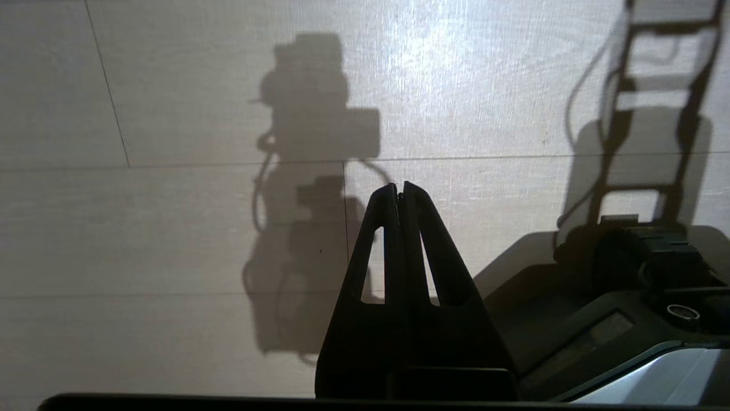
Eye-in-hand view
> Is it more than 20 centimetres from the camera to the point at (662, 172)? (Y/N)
Y
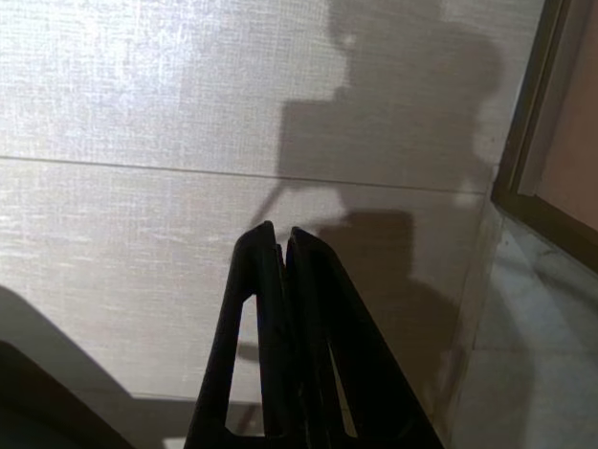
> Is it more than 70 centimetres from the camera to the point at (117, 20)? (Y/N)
N
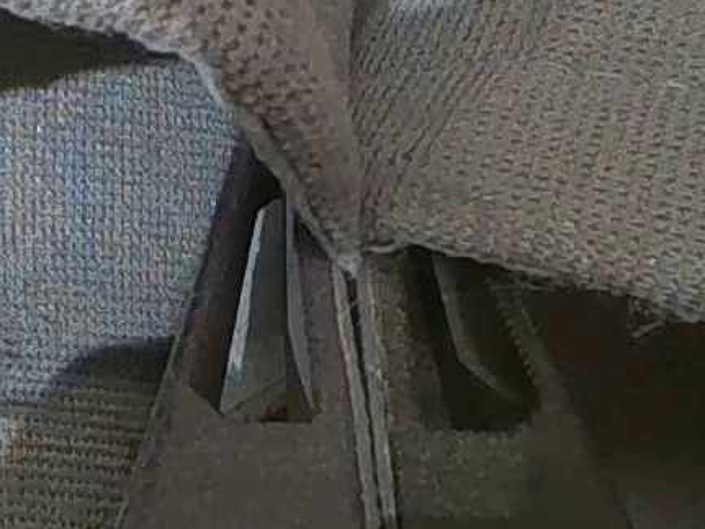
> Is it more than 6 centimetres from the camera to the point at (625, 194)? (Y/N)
Y
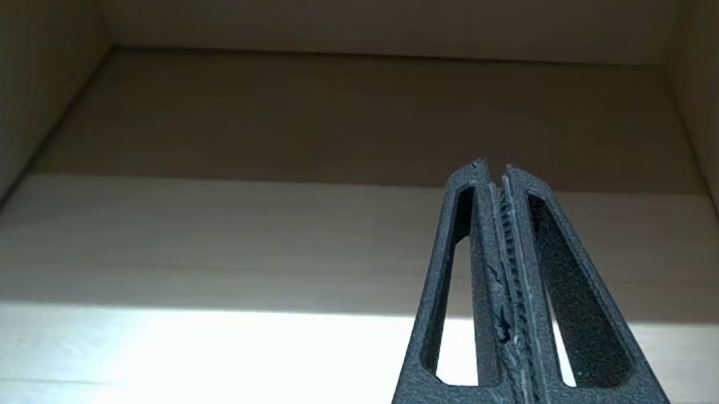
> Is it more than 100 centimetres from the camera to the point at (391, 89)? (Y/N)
Y
